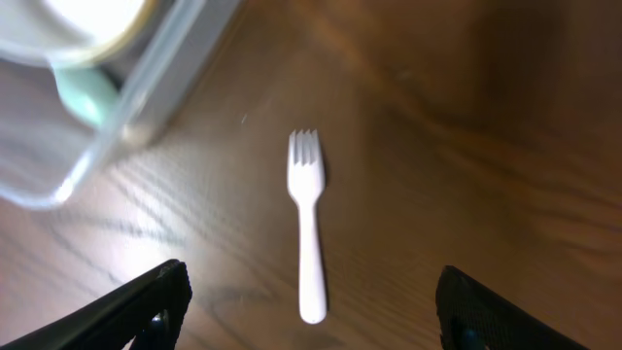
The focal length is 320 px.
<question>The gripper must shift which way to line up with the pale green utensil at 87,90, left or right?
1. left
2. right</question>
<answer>1. left</answer>
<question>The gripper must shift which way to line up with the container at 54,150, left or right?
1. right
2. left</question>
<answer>2. left</answer>
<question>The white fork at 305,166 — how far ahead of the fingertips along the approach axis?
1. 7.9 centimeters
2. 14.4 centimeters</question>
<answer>2. 14.4 centimeters</answer>
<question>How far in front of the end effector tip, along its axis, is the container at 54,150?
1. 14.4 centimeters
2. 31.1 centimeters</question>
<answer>1. 14.4 centimeters</answer>
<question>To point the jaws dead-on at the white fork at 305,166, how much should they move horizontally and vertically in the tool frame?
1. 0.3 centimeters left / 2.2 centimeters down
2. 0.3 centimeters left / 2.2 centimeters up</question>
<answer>1. 0.3 centimeters left / 2.2 centimeters down</answer>
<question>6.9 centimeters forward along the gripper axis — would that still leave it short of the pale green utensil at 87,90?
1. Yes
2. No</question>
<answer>1. Yes</answer>
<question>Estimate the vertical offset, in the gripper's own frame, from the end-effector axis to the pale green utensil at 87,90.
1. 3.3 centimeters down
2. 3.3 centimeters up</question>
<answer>2. 3.3 centimeters up</answer>
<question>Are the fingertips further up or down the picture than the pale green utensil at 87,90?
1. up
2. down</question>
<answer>2. down</answer>
